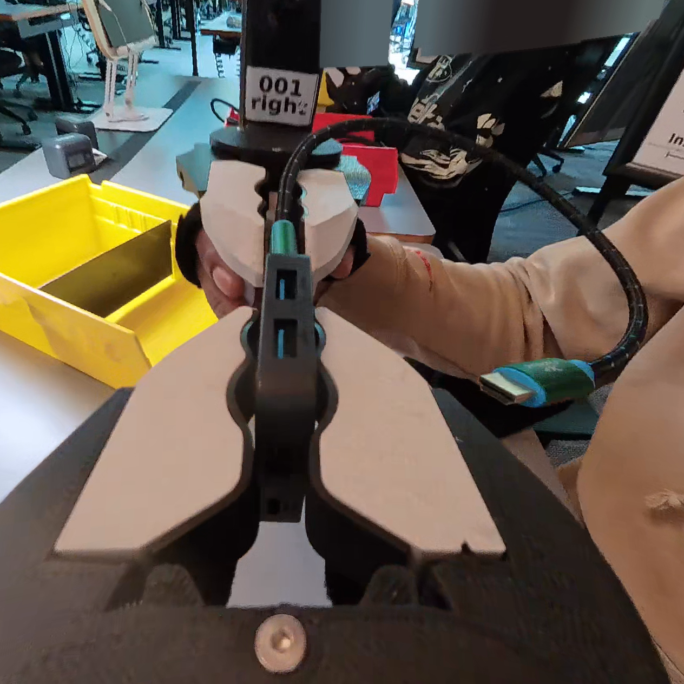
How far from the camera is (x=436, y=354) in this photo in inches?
15.72

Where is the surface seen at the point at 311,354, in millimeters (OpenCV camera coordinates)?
(-8, 3, 97)

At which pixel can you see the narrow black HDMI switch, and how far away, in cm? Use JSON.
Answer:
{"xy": [284, 368], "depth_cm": 9.4}

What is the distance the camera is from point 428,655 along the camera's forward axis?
0.050 metres

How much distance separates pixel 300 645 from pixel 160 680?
1.6 centimetres

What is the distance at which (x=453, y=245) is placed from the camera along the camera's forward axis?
1.155 meters

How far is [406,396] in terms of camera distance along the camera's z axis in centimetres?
9.6

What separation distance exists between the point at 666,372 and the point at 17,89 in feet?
16.925

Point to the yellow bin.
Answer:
(57, 275)

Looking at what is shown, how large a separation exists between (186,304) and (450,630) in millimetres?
509

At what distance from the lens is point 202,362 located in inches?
3.87

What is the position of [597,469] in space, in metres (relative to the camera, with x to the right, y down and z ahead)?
(0.194, 0.100, 0.371)

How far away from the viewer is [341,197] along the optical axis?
193 mm

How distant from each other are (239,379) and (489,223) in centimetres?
118.3

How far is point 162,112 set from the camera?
43.74 inches

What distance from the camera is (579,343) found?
1.293 ft
